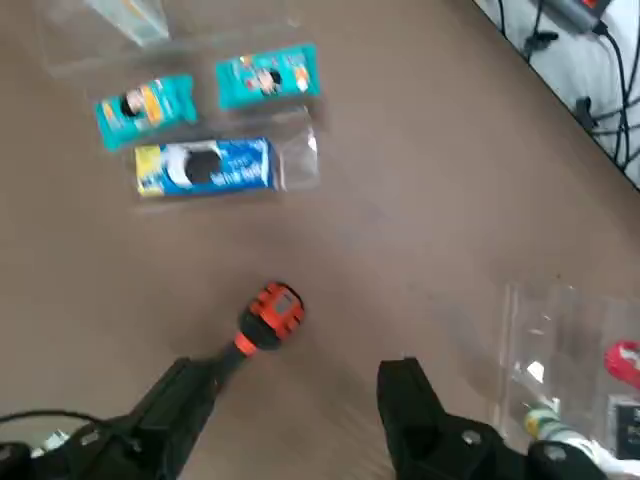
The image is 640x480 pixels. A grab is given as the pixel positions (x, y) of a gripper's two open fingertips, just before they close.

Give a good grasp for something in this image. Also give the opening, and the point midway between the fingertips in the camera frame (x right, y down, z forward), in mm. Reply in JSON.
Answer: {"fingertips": [[236, 315], [274, 351]], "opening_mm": 74, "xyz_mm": [-95, 126, 545]}

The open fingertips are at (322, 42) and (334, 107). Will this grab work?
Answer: No

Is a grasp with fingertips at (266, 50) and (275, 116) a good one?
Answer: Yes

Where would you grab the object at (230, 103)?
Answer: [[260, 50], [279, 116]]

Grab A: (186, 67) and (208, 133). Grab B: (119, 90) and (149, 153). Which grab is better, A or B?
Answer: B

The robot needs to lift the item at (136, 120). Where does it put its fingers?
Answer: [[131, 87], [160, 150]]

